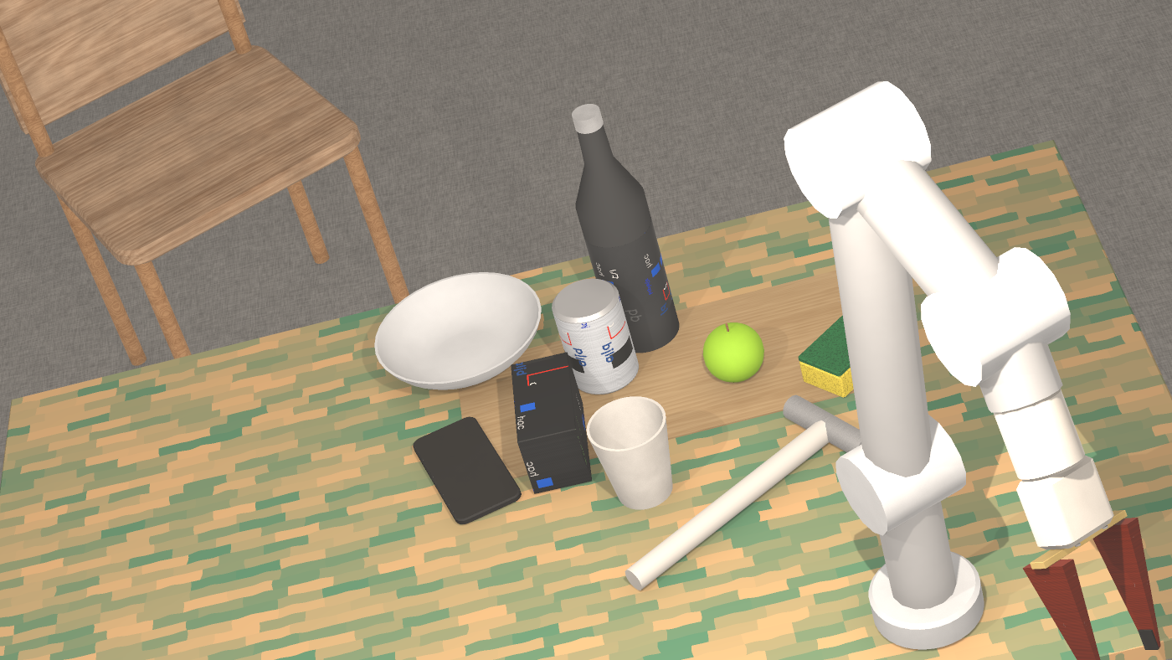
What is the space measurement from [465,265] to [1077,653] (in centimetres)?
253.3

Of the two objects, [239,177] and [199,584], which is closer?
[199,584]

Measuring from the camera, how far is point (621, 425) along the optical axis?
2.587 metres

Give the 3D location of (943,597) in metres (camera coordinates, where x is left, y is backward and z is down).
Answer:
(-0.333, -2.329, 0.249)

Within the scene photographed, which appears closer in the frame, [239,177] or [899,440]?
[899,440]

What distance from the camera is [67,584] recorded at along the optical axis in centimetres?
269.5

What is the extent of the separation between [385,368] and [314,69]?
2386 millimetres

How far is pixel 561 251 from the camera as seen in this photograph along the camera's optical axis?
4.401 m

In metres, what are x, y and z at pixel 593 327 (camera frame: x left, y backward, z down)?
(-0.008, -2.669, -0.002)

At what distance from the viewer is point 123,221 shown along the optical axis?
3940 millimetres

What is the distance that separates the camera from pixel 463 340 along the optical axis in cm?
285.7

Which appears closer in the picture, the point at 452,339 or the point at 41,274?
the point at 452,339

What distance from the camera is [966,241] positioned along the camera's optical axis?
196.9cm

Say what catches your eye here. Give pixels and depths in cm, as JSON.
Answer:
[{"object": "can", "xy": [595, 336], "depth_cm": 267.6}, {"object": "hammer", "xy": [749, 487], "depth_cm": 253.2}]

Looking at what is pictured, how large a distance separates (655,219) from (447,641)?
1.998 metres

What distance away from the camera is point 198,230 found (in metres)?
3.904

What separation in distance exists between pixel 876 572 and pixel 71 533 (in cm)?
91.1

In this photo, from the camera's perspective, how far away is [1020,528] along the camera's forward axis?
243.3 centimetres
